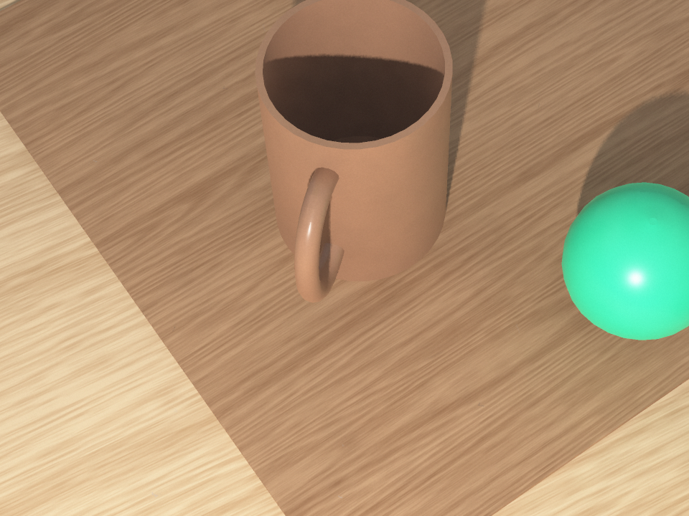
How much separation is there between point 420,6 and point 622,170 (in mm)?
134

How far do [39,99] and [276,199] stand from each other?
0.15 m

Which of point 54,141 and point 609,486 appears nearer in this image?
point 609,486

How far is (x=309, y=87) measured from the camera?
0.66 m

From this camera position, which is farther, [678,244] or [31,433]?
[31,433]

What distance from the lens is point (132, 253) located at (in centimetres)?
68.0

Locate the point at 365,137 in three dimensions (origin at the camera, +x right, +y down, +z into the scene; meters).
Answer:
(0.010, -0.057, 0.701)

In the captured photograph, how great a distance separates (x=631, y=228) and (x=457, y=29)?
17.8 cm

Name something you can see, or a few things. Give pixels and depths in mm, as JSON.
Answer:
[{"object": "ball", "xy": [631, 261], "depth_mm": 599}]

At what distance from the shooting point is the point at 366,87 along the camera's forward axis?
2.188ft

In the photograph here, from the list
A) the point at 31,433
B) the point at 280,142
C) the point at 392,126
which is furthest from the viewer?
the point at 392,126

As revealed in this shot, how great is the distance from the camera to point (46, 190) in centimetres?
70.0

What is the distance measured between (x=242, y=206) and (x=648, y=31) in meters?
0.22

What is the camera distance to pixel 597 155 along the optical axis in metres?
0.70

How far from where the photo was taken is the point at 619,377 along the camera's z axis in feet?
2.10

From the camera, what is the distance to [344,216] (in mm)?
619

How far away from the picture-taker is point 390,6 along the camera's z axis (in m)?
0.61

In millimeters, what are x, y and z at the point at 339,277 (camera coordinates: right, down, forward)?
(-2, 9, 668)
